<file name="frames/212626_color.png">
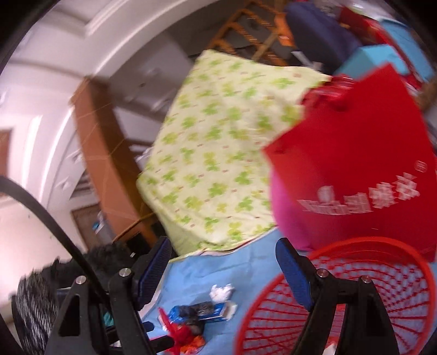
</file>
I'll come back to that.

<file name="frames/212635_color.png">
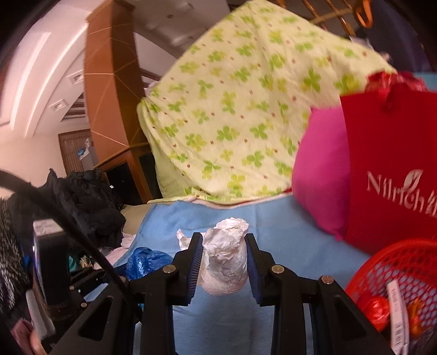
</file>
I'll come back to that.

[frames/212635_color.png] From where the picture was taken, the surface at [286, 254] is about 35.9 cm away.
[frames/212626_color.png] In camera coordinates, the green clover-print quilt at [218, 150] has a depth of 111.5 cm.
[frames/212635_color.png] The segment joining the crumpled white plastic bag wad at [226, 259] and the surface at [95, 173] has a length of 121.6 cm.
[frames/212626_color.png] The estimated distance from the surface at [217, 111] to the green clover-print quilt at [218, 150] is 29.4 cm.
